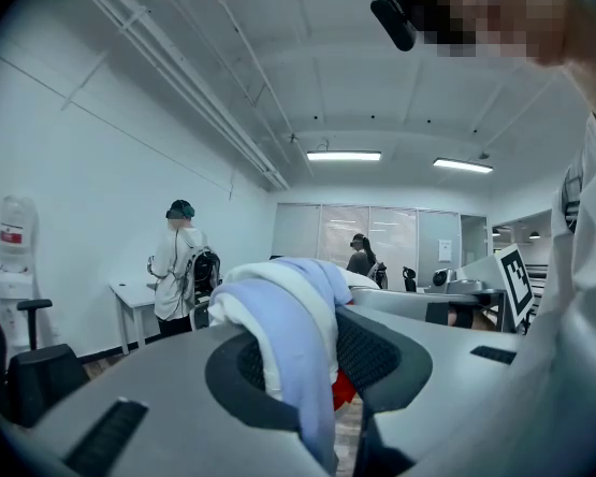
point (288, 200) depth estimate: 3.78 m
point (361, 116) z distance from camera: 2.32 m
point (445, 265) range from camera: 2.66 m
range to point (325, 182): 3.58 m
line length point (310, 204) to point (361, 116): 2.09 m
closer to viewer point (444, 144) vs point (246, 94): point (246, 94)
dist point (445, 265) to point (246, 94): 4.69 m
